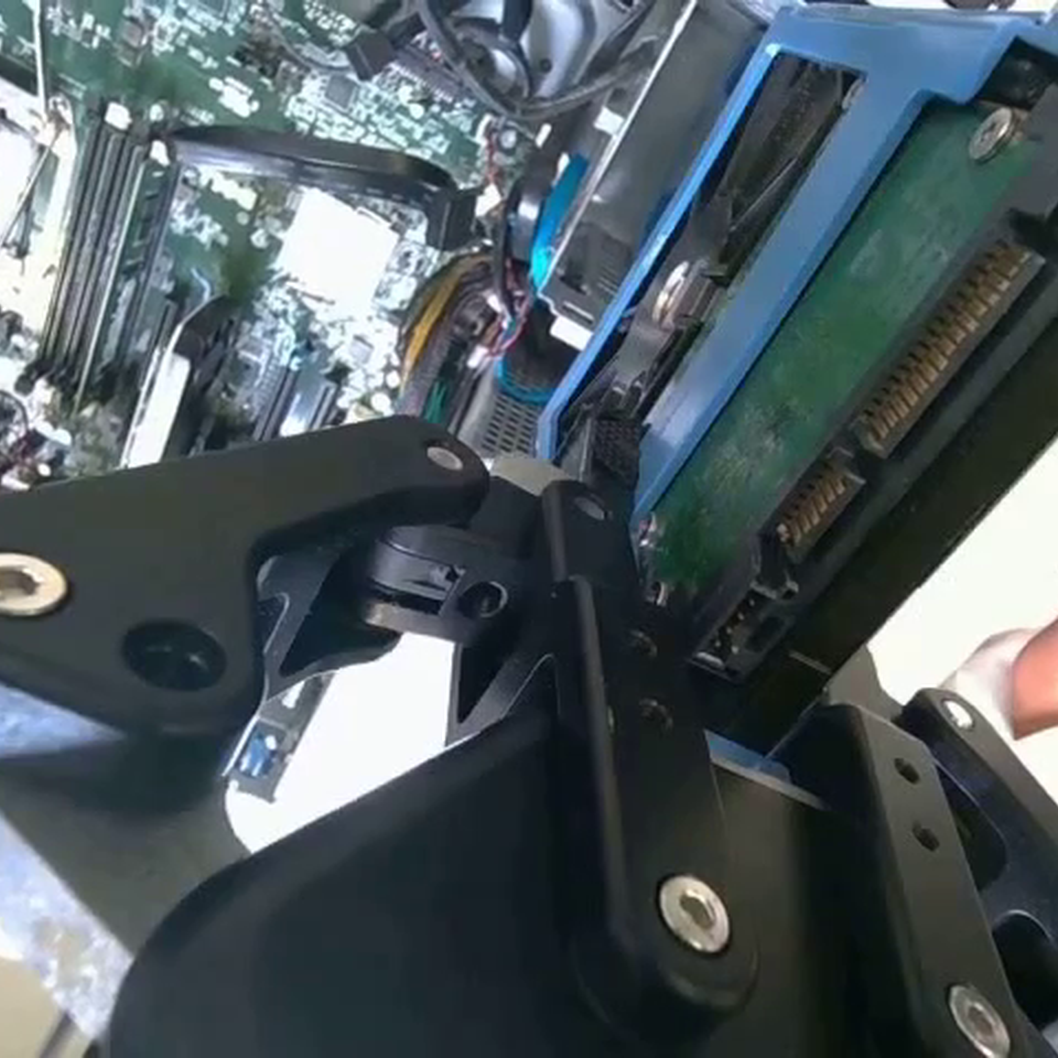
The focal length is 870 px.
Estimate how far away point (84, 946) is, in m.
0.06
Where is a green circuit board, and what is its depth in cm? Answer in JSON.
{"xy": [935, 197], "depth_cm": 9.8}
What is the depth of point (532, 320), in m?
0.35
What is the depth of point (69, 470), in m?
0.46
